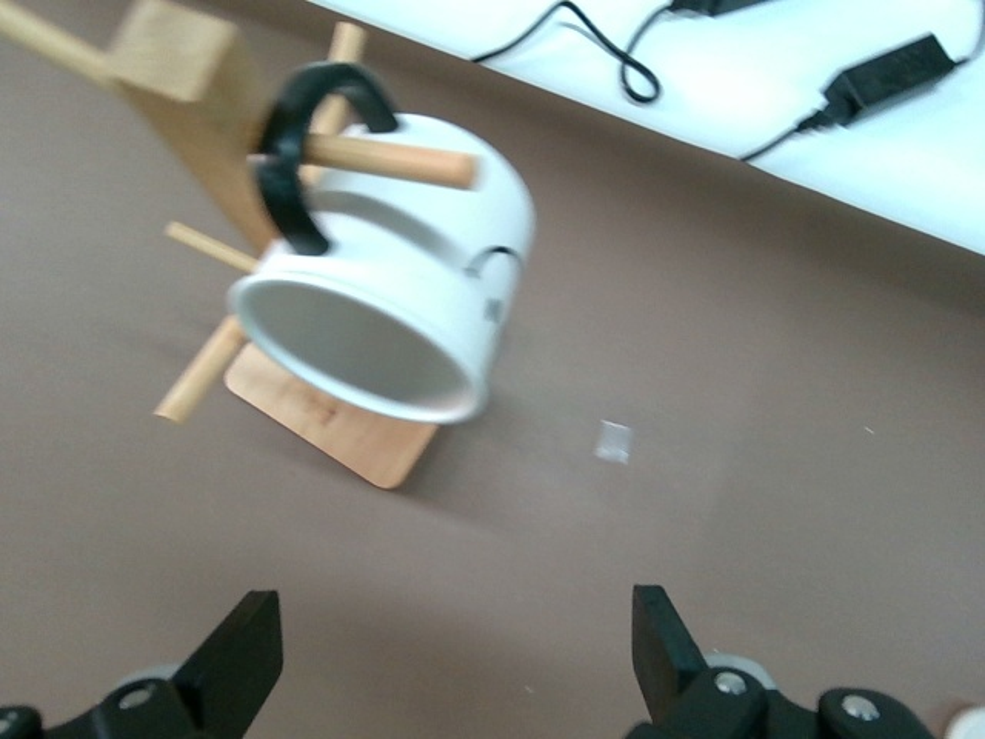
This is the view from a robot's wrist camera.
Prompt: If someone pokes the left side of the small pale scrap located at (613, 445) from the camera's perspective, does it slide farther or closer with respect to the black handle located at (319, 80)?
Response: Farther

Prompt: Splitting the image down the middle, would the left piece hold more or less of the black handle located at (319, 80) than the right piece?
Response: More

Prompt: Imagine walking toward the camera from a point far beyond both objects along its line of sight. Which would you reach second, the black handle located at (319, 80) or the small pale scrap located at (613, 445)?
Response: The black handle

